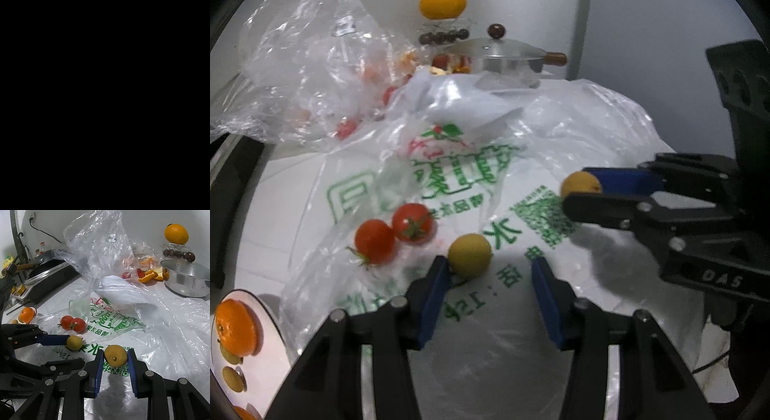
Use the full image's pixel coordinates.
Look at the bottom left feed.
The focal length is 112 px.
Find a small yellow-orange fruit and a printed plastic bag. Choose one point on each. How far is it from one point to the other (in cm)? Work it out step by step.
Small yellow-orange fruit: pixel (116, 355), depth ≈ 10.9 cm
Printed plastic bag: pixel (117, 320), depth ≈ 20.6 cm
Offset across the image ≈ 3.8 cm
Depth offset = 20.6 - 10.9 = 9.7 cm
Straight-line distance = sqrt(offset across the image^2 + depth offset^2) = sqrt(3.8^2 + 9.7^2) = 10.4 cm
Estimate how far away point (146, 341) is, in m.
0.162
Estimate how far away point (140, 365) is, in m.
0.090
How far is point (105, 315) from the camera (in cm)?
22.0
